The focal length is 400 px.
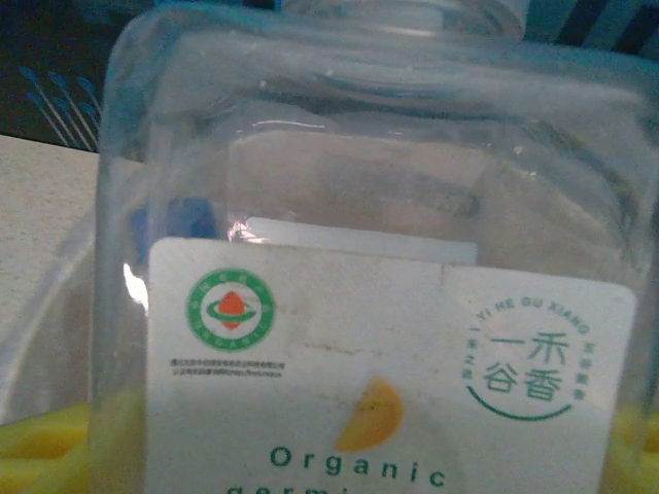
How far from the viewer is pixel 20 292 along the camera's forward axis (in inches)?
18.63

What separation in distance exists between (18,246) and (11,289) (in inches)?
2.38

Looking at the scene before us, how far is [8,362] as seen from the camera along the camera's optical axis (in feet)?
0.473

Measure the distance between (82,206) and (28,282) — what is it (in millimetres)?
117

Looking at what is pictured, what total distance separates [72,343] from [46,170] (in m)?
0.519

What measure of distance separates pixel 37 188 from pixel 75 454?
618mm

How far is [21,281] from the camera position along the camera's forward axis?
481 millimetres

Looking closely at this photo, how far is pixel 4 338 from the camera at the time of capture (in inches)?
17.56

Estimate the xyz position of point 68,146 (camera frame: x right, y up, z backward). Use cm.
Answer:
(-38.4, 15.3, -58.3)

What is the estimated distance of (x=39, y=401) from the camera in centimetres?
14.6

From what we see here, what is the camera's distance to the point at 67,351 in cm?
16.0

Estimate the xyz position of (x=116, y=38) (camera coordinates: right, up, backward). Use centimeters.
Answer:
(-21.9, 21.8, -40.8)

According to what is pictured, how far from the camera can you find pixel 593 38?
311 millimetres

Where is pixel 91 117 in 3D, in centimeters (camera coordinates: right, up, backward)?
(-31.3, 17.4, -52.0)

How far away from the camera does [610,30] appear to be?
0.998ft

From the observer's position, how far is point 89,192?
54.6 cm
